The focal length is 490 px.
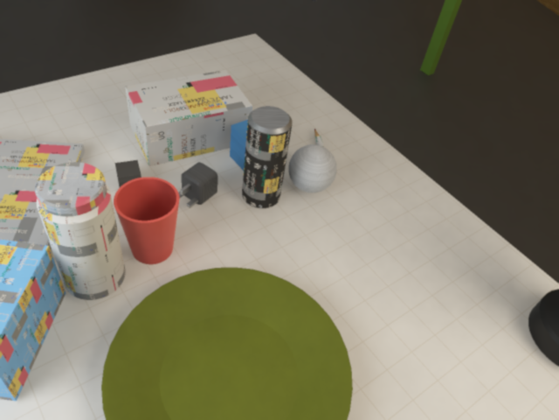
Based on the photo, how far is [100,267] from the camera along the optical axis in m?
0.503

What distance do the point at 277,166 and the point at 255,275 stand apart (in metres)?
0.138

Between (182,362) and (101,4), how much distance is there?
2.467 metres

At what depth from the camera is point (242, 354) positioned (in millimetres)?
514

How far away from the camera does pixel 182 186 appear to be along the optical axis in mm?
652

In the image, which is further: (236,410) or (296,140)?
(296,140)

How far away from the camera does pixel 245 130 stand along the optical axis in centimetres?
68.4

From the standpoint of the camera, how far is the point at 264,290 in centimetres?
55.7

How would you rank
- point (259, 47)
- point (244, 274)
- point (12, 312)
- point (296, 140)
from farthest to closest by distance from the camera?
1. point (259, 47)
2. point (296, 140)
3. point (244, 274)
4. point (12, 312)

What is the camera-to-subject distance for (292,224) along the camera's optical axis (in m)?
0.652

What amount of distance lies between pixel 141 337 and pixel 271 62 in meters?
0.597

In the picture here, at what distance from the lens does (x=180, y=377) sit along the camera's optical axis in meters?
0.490

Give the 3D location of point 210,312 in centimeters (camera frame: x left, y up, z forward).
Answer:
(7.5, -11.3, 54.1)

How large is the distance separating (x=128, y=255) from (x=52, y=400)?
0.588 ft

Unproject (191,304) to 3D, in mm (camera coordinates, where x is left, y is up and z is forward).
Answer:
(96, -103, 540)

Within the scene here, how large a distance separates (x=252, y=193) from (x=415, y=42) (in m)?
2.282

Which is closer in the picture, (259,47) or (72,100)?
(72,100)

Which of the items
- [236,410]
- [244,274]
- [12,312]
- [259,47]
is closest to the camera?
[12,312]

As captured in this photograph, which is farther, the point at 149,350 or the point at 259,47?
the point at 259,47

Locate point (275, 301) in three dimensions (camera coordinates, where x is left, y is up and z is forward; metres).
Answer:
(0.004, -0.102, 0.552)

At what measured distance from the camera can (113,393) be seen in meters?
0.457

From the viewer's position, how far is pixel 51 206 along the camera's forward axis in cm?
43.3

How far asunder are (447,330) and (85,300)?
0.409 meters
